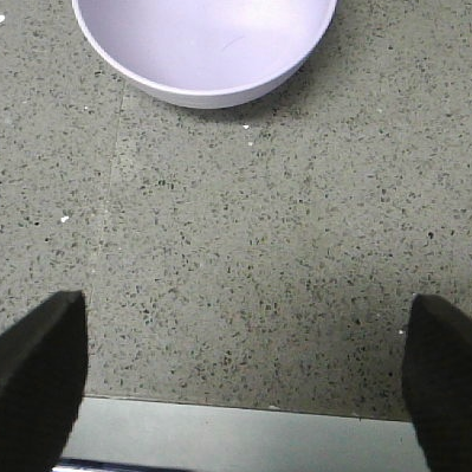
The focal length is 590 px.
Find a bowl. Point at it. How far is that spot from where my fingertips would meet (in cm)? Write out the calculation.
Where the fingertips would meet: at (250, 335), depth ≈ 12.0 cm
Bowl: at (208, 13), depth ≈ 34.4 cm
Forward = object depth - fingertip depth = 34.4 - 12.0 = 22.4 cm
Right of the fingertips ≈ -2.4 cm
Down from the fingertips ≈ -13.3 cm
Total distance = sqrt(forward^2 + right^2 + down^2) = sqrt(22.4^2 + (-2.4)^2 + (-13.3)^2) = 26.2 cm
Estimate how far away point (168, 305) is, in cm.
29.7
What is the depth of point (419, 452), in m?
0.277
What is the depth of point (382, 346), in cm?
29.1
